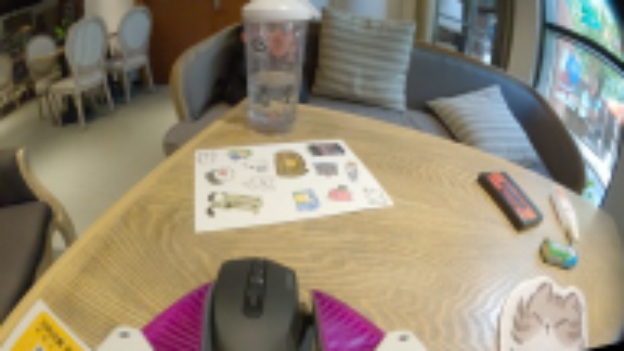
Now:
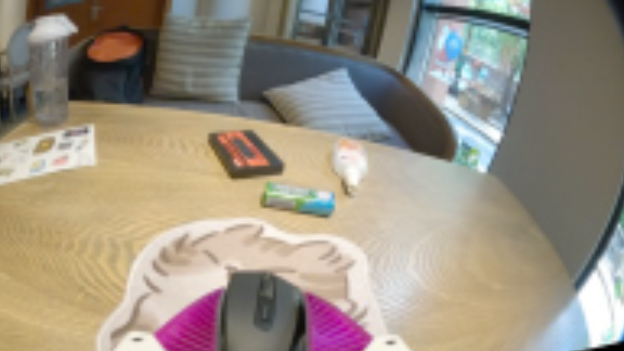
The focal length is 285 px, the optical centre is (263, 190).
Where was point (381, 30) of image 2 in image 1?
[510, 43]
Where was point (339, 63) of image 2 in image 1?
[492, 79]
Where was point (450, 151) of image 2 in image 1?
[580, 183]
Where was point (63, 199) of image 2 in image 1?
[389, 258]
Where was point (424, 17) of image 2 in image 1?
[547, 35]
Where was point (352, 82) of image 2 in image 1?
[505, 101]
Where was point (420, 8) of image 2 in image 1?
[544, 25]
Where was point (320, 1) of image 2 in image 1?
[455, 7]
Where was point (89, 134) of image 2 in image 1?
[349, 155]
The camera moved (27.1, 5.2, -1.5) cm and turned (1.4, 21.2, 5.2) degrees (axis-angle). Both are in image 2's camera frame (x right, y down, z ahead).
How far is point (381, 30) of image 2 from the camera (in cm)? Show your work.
Same point in image 1: (510, 43)
Lens distortion: too large to triangulate
Depth ≈ 201.8 cm
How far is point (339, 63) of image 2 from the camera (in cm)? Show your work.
Same point in image 1: (492, 79)
Lens distortion: too large to triangulate
Depth ≈ 132.5 cm
